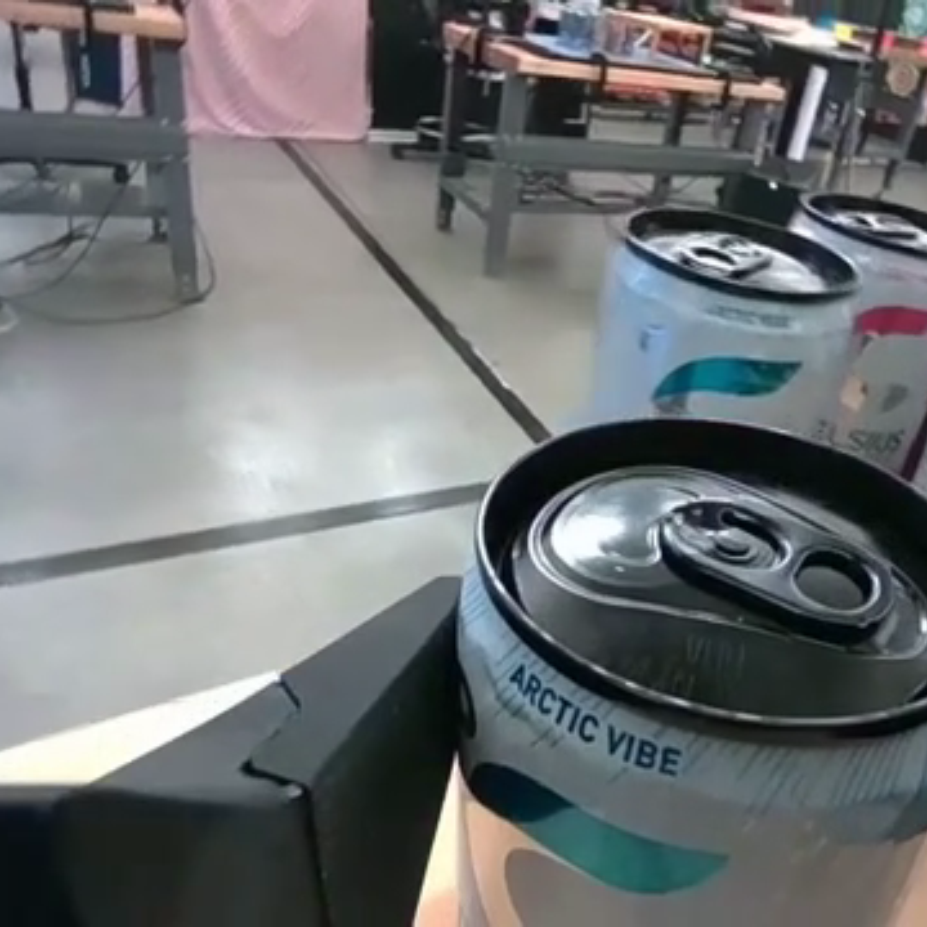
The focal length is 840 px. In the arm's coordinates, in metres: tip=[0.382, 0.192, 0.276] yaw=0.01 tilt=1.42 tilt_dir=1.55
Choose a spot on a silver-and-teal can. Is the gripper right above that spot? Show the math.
Silver-and-teal can: pixel (727, 670)
Where the gripper would land: (666, 615)
Offset right in the image ≈ 0.000 m
Offset up in the image ≈ -0.028 m
Image right, in the arm's axes = (cos(yaw), sin(yaw)) = (cos(0.01), sin(0.01)) = (1.000, 0.010)
Image up, in the arm's axes = (-sin(yaw), cos(yaw)) = (-0.010, 1.000)
Move = offset right × image right + offset up × image up = 0.000 × (1.000, 0.010) + (-0.028) × (-0.010, 1.000) = (0.000, -0.028) m
Target = tip + move = (0.382, 0.192) + (0.000, -0.028) = (0.382, 0.164) m
Distance to move = √(0.000² + (-0.028)²) = 0.028 m
Lined up (within 0.02 m)? 0.028 ≥ 0.02, so no
